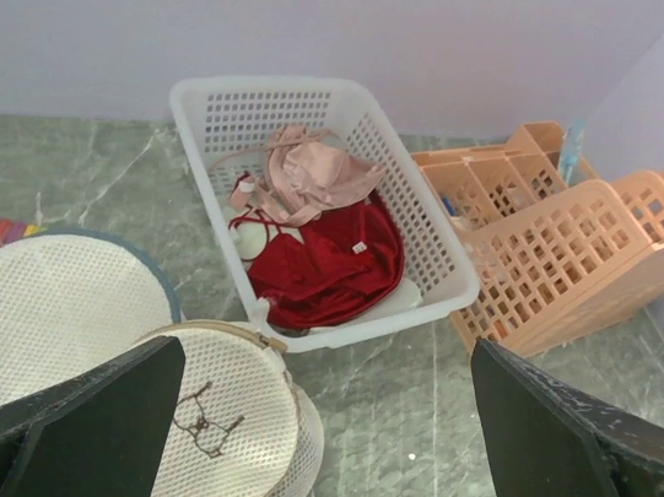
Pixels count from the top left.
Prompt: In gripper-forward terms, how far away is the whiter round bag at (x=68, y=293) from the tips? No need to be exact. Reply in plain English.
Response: The remaining forward travel before the fingers are even with the whiter round bag at (x=68, y=293) is 17cm.

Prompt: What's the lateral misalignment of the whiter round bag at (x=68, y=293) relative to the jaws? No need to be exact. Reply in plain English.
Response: The off-center distance of the whiter round bag at (x=68, y=293) from the gripper centerline is 21cm to the left.

